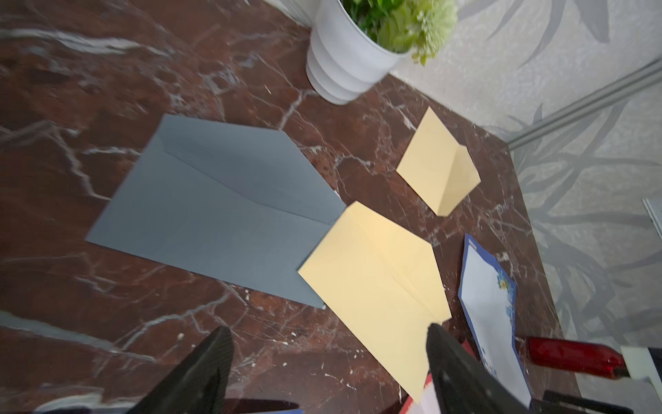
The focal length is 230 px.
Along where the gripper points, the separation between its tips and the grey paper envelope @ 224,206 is 6.0 in.
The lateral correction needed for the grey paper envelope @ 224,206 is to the left.
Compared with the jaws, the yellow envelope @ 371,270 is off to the right.
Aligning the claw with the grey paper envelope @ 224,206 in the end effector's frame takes 4.3 in left and 0.8 in down.
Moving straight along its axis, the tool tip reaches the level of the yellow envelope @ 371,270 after 7.1 in.
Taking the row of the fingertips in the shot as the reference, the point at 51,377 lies below it.
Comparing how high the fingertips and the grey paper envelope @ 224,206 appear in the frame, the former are lower.
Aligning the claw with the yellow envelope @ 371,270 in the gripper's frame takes 2.2 in right and 5.0 in down.
